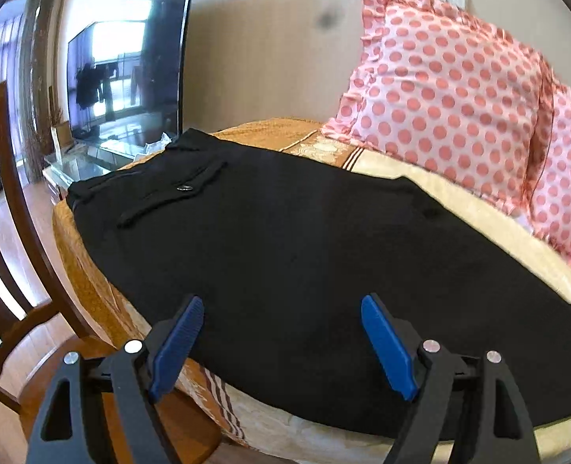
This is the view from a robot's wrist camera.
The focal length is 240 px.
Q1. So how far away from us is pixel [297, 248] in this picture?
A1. The camera is 0.153 m from pixel [297, 248].

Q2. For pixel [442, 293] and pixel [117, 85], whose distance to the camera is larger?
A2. Pixel [117, 85] is farther.

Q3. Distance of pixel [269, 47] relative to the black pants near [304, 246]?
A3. Approximately 0.666 m.

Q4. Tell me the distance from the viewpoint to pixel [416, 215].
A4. Somewhere near 0.214 m.

